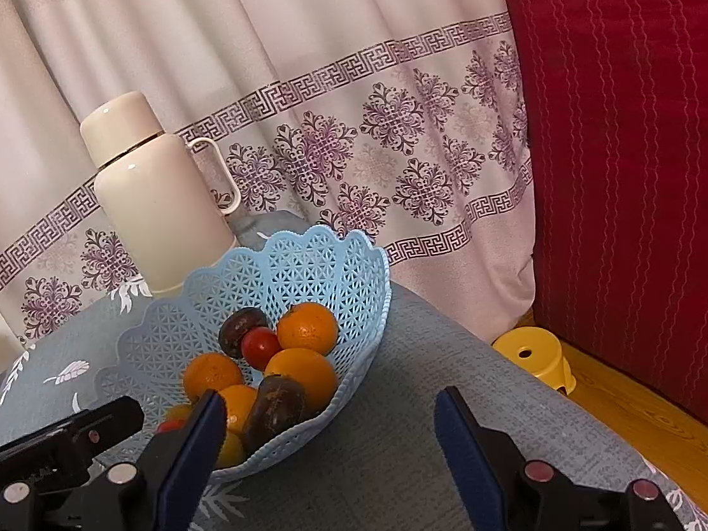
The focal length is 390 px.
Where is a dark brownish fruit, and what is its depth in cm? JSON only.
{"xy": [279, 408], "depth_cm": 16.2}
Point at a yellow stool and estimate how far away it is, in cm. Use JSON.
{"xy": [533, 348], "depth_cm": 89.8}
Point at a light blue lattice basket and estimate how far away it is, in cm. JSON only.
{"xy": [346, 276], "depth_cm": 27.0}
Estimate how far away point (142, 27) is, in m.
0.494
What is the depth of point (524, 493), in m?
0.067
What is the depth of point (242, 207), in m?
0.671
